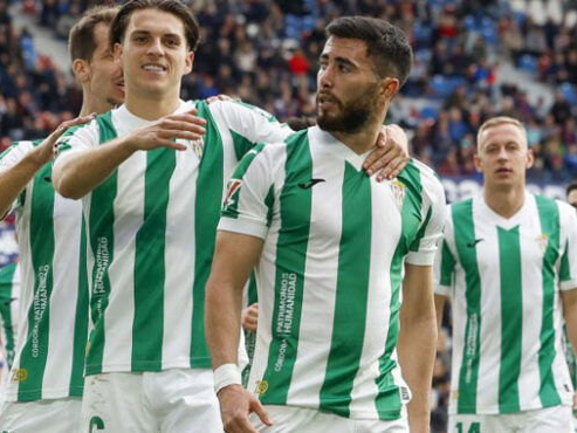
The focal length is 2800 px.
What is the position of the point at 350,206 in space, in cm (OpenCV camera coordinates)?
(23, -4, 1034)

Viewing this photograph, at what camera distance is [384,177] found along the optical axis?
10506 mm

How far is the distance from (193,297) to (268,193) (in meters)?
0.88

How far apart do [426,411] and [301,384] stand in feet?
3.49

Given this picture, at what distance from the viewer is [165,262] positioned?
35.5 ft

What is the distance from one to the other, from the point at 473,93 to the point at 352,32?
5589cm

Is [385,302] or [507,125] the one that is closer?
[385,302]

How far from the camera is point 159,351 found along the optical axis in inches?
423

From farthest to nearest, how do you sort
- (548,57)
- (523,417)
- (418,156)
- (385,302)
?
(548,57), (418,156), (523,417), (385,302)

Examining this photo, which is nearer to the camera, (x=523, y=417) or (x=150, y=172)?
(x=150, y=172)

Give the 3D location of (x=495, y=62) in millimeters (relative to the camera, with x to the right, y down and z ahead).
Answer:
(5138, -3817, 69412)

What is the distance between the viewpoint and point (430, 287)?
11028 millimetres

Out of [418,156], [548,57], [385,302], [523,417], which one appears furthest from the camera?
[548,57]

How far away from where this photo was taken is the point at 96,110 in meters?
12.7

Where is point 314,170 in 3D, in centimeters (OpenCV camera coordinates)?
(10, -17, 1034)

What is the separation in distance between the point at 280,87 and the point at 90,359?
47190 millimetres

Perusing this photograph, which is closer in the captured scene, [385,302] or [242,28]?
[385,302]

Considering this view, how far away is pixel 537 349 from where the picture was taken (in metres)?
17.0

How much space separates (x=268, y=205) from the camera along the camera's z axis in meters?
10.2

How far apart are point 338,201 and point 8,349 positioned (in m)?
7.21

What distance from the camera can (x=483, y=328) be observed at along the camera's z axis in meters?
17.2

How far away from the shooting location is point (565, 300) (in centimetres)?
1710

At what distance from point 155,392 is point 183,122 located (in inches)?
55.9
